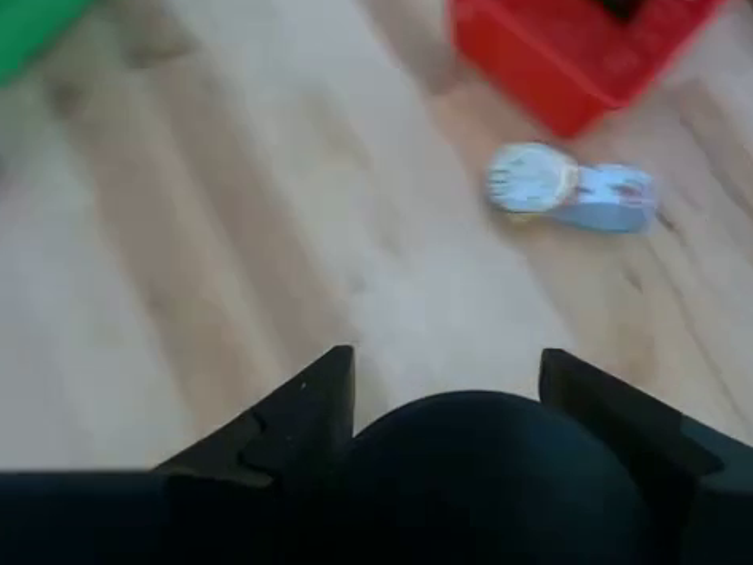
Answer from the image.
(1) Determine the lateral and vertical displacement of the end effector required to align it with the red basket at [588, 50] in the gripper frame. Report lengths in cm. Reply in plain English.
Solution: The in-plane displacement from the gripper axis to the red basket at [588, 50] amounts to 9.8 cm to the right and 7.5 cm up.
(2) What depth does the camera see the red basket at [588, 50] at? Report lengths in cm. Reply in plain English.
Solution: The estimated depth of the red basket at [588, 50] from the camera is 29.8 cm.
